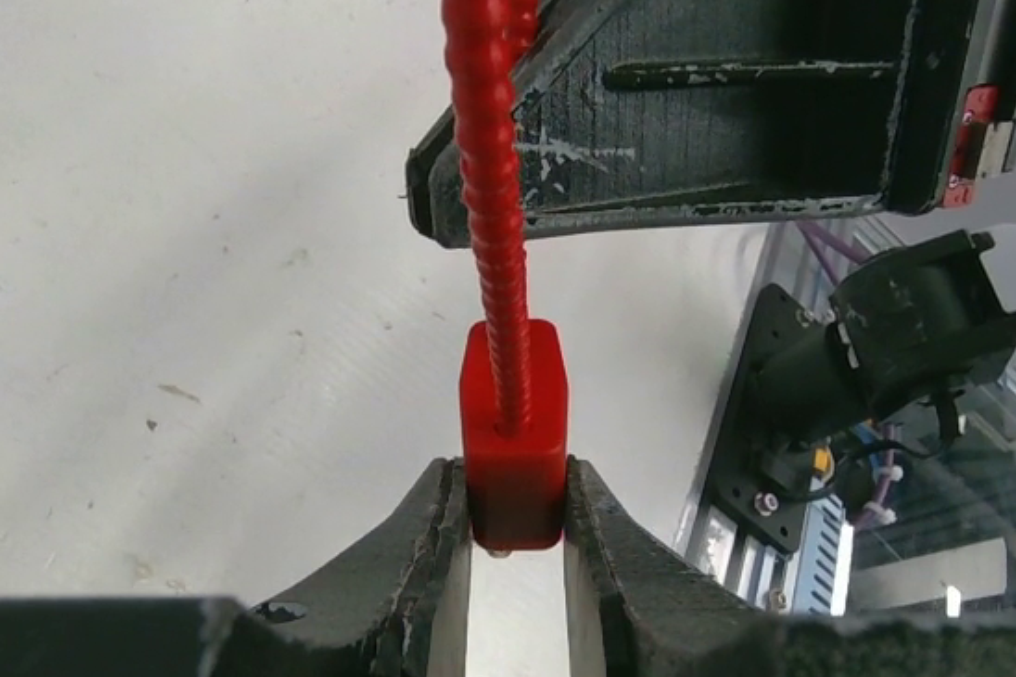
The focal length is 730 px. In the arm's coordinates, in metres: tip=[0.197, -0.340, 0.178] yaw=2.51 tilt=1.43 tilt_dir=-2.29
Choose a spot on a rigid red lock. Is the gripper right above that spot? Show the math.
Rigid red lock: at (516, 473)
Going straight down, the gripper lands at: (298, 624)
Gap right in the image ≈ -0.012 m, ignoring height (the point only appears right of the landing spot because of the viewpoint)
Gap up in the image ≈ -0.009 m, ignoring height (the point only appears above the landing spot because of the viewpoint)
Image right, in the arm's axes = (cos(yaw), sin(yaw)) = (cos(2.51), sin(2.51)) = (-0.807, 0.590)
Image up, in the arm's axes = (-sin(yaw), cos(yaw)) = (-0.590, -0.807)
Move = gap right × image right + gap up × image up = -0.012 × (-0.807, 0.590) + (-0.009) × (-0.590, -0.807) = (0.015, 0.000) m
Target = tip + move = (0.197, -0.340) + (0.015, 0.000) = (0.212, -0.340) m
Length of the move = √(0.015² + 0.000²) = 0.015 m
Lined up (within 0.02 m)? 0.015 < 0.02, so yes
